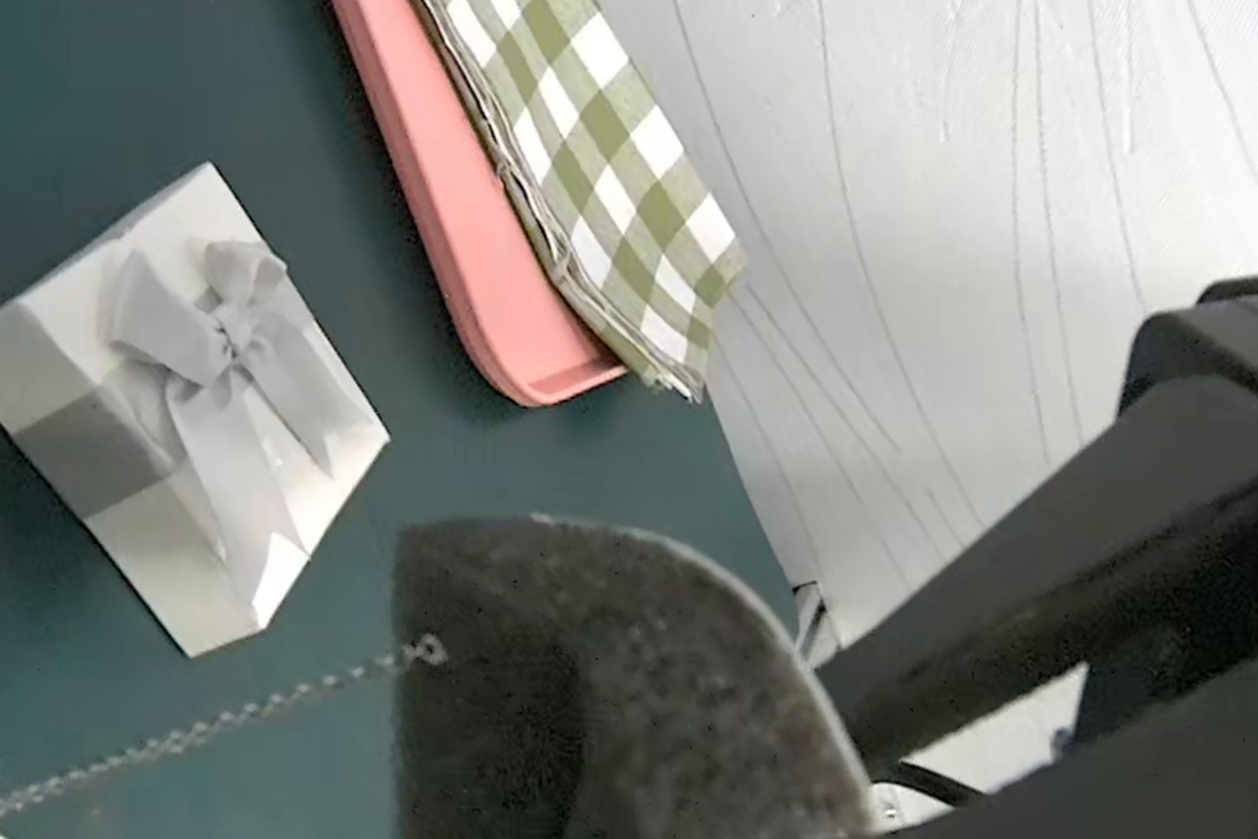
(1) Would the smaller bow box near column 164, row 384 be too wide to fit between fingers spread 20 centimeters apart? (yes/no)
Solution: no
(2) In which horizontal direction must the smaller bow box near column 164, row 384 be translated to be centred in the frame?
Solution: right
